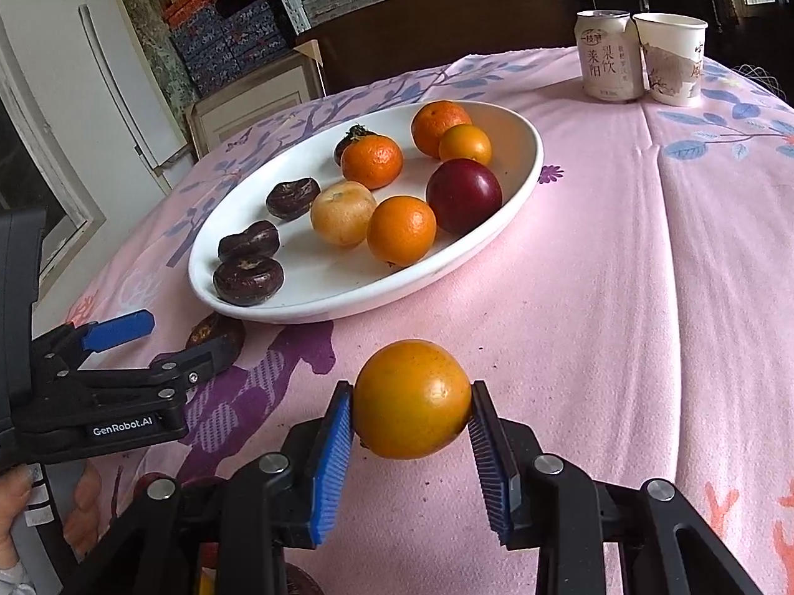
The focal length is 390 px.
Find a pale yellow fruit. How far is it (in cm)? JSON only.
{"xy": [342, 212], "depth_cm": 21.2}
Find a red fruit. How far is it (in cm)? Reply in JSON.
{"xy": [463, 189], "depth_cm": 18.8}
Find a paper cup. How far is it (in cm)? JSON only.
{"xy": [671, 37], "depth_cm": 21.4}
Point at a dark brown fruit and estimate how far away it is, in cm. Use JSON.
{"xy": [245, 279], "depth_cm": 19.9}
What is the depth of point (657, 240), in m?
0.17
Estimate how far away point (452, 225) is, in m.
0.20
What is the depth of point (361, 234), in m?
0.22
